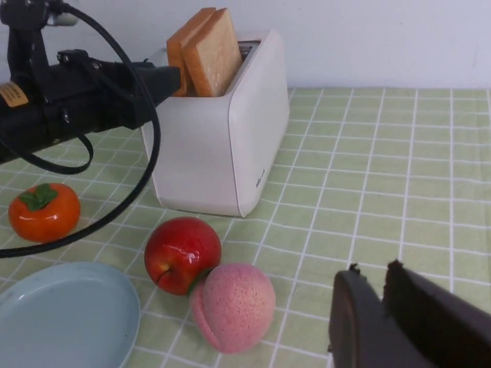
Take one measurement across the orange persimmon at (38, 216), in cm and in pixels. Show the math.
Actual size: about 8.9 cm
Edge pixels: (13, 229), (77, 197)
Size in the image = sqrt((77 - 13)^2 + (229 - 197)^2) = 72 px
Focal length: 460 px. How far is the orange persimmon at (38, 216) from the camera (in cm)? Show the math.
Distance from the camera = focal length * actual size / size in the image = 460 * 8.9 / 72 = 56.9 cm
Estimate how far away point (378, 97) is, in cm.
74.0
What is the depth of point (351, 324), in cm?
8.9
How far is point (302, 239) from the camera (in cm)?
53.5
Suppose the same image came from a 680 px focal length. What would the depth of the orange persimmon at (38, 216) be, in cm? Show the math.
Distance from the camera = focal length * actual size / size in the image = 680 * 8.9 / 72 = 84.1 cm
